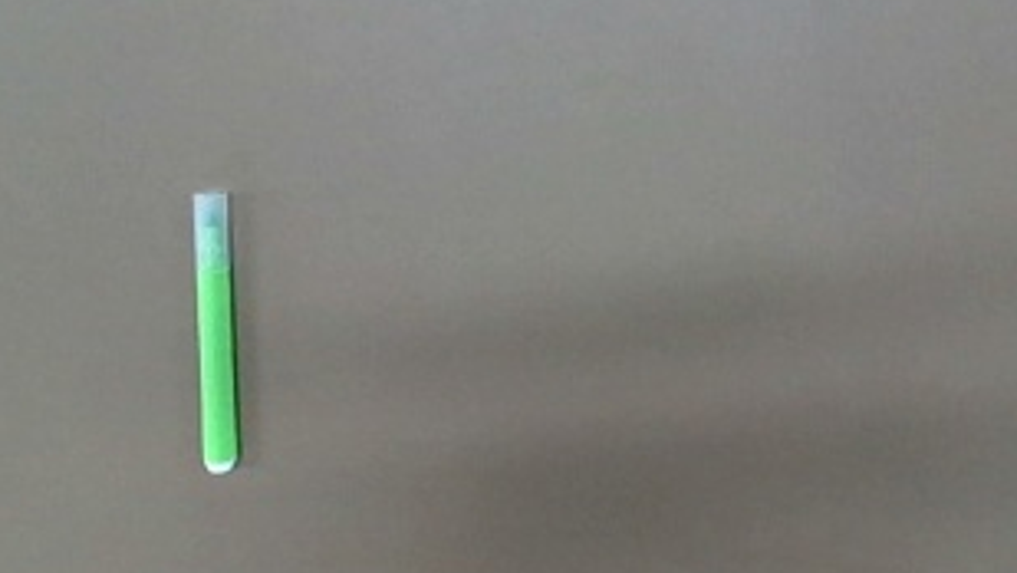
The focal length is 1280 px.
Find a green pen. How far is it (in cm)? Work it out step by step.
Pixel: (208, 209)
Edges: (211, 192), (222, 471)
Apparent span = sqrt((222 - 211)^2 + (471 - 192)^2) = 279 px
True span ≈ 13.3 cm
Depth = focal length * true span / apparent span = 1280 * 13.3 / 279 = 61.0 cm
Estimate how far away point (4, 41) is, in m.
0.580
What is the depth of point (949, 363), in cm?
57.9
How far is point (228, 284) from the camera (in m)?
0.591
